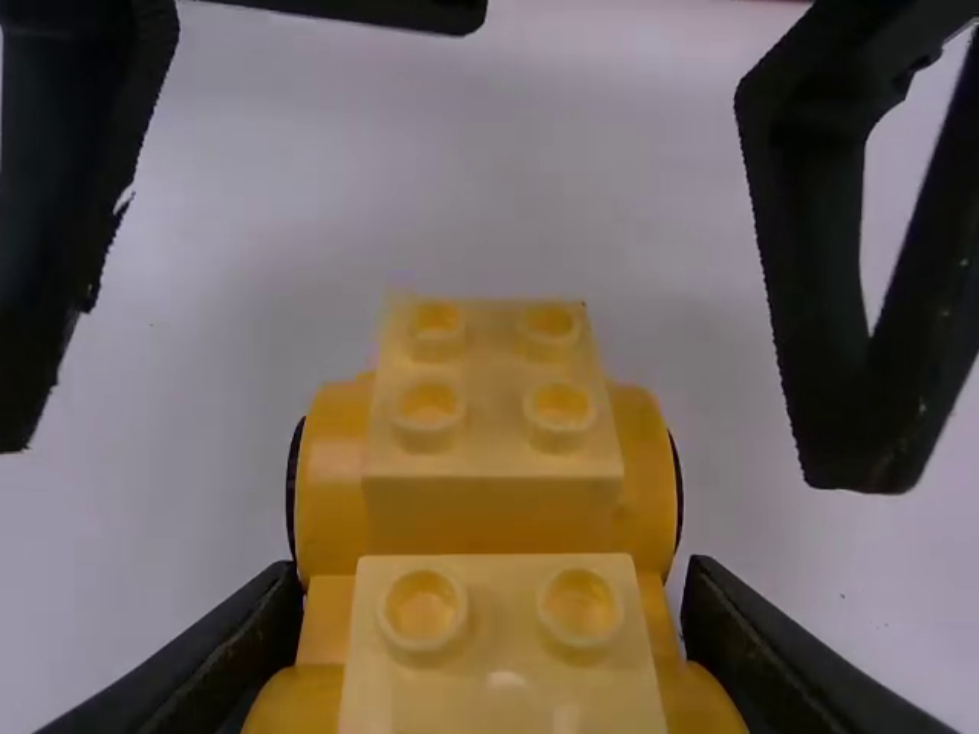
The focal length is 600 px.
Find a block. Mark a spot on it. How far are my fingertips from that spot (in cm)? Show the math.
Where the fingertips would meet: pixel (495, 593), depth ≈ 9.5 cm
Block: pixel (470, 643), depth ≈ 6.4 cm
Forward = object depth − fingertip depth = 6.4 − 9.5 = -3.1 cm
Right of the fingertips ≈ -0.3 cm
Down from the fingertips ≈ -0.6 cm
Total distance = √(forward² + right² + down²) = √((-3.1)² + (-0.3)² + (-0.6)²) = 3.2 cm
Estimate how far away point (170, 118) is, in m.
0.222
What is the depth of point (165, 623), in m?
0.103
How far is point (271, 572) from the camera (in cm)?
8.7
